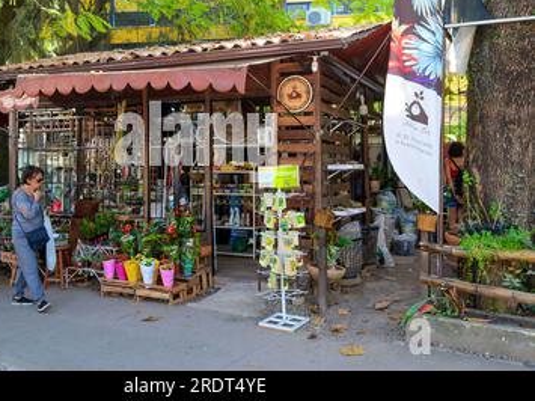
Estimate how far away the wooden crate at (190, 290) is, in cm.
714.5
